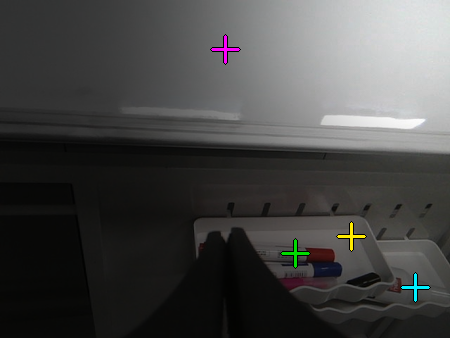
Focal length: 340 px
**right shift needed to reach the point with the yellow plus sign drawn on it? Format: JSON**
{"estimate": true}

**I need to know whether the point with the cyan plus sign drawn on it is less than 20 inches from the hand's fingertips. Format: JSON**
{"estimate": true}

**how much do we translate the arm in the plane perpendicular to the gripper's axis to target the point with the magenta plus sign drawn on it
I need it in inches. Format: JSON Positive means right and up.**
{"right_in": 0.0, "up_in": 2.3}

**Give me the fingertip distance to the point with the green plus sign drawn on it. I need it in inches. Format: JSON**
{"estimate_in": 10.7}

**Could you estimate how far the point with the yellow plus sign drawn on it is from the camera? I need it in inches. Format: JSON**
{"estimate_in": 16.1}

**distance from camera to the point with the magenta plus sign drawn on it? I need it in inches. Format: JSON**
{"estimate_in": 10.1}

